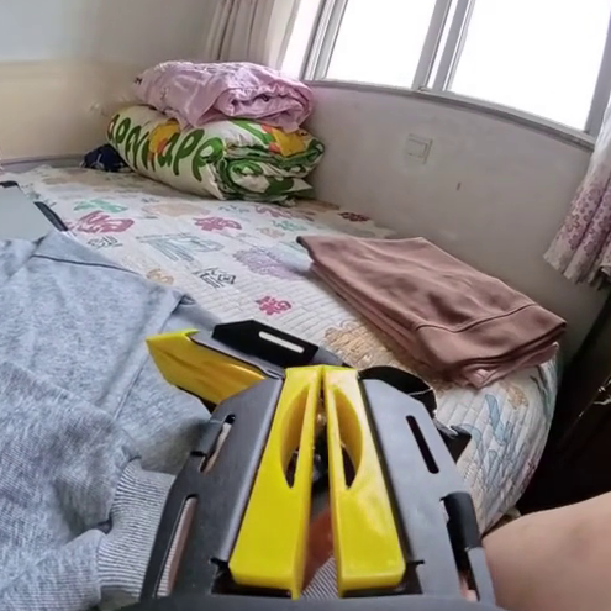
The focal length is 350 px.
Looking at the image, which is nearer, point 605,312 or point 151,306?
point 151,306

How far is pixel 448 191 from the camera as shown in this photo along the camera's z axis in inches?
54.62

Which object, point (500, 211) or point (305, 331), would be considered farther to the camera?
point (500, 211)

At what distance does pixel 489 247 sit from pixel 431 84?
0.97 metres

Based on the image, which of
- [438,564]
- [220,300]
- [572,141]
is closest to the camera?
[438,564]

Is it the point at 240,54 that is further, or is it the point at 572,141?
the point at 240,54

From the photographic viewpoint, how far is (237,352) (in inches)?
10.38

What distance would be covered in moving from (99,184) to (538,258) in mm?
1874

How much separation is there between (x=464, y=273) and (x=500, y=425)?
1.314 feet

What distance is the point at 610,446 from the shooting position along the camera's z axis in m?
0.45

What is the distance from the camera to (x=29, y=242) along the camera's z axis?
1.846ft

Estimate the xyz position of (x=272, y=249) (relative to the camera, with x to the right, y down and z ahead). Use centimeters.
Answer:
(-8.4, -14.1, 87.5)

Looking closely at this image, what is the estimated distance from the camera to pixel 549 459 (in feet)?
1.91

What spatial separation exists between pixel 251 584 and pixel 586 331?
137.8 centimetres

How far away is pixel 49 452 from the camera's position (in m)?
0.17

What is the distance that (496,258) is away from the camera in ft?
4.17

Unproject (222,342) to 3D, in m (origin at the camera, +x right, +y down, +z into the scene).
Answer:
(-0.066, 0.028, 0.271)

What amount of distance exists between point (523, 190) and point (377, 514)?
1.47 meters

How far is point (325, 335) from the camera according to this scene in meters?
0.52

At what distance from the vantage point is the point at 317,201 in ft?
6.05

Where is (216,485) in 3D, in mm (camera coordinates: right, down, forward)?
(-22, 42, 73)

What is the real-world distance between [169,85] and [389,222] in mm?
1259

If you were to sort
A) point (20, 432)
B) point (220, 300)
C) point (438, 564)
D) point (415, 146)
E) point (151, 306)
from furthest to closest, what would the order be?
point (415, 146) > point (220, 300) > point (151, 306) > point (20, 432) > point (438, 564)
